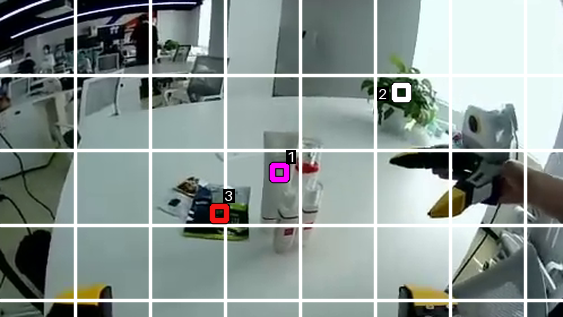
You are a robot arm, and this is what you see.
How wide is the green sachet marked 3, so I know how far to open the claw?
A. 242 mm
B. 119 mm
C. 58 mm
B. 119 mm
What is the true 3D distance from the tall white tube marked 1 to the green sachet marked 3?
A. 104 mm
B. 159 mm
B. 159 mm
